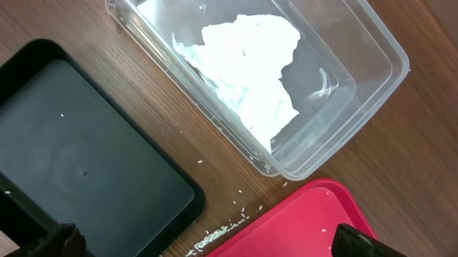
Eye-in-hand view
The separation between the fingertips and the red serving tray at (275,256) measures 30.8cm.
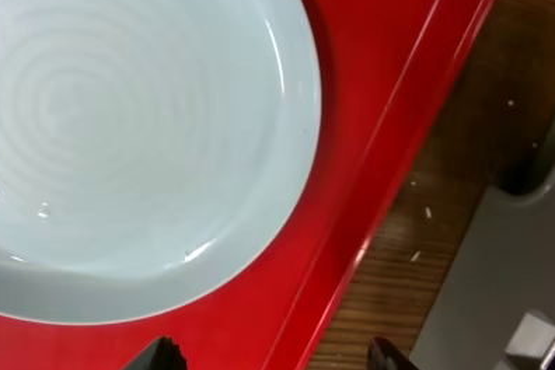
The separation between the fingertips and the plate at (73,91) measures 13.5cm.
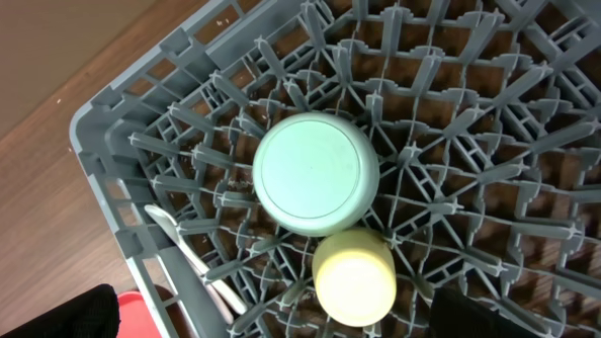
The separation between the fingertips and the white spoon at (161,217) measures 28.8cm.
